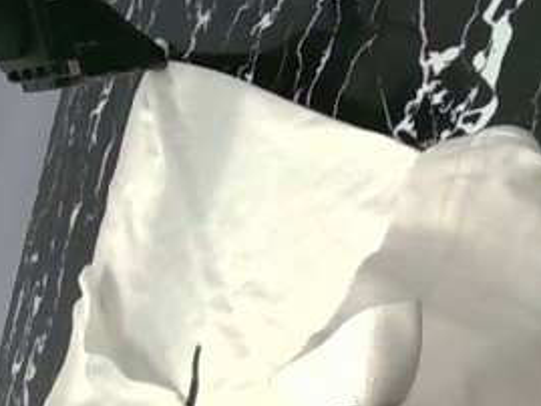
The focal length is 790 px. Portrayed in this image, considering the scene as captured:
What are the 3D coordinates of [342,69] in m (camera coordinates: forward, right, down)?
(0.419, 0.038, -0.068)

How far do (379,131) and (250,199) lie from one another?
0.355ft

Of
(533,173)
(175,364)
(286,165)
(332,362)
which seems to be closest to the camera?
(332,362)

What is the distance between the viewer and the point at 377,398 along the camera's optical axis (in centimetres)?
13.9

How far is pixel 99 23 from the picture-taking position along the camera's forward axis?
52.4 cm

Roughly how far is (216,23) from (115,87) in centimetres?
16.0

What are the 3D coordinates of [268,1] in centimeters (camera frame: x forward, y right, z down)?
(49.5, 0.1, -11.8)

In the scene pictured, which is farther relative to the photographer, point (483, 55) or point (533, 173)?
point (483, 55)

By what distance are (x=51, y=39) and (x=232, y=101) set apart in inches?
4.29

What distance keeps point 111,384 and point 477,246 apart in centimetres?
39.6

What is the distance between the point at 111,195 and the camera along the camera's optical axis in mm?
635

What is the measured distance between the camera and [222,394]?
17.80 inches

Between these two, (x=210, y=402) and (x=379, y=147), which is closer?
(x=379, y=147)

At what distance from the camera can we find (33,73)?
0.52m

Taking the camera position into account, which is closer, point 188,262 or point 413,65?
point 413,65

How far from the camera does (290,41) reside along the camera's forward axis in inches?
18.40

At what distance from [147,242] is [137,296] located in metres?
0.04

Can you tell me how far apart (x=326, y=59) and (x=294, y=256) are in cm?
10.6

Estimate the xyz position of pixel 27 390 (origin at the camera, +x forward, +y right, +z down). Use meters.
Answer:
(0.751, -0.225, 0.176)

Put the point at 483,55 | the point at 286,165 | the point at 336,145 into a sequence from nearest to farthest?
the point at 483,55, the point at 336,145, the point at 286,165

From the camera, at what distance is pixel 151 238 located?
1.871 feet

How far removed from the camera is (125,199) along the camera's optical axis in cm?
61.6

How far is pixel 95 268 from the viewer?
0.63 metres
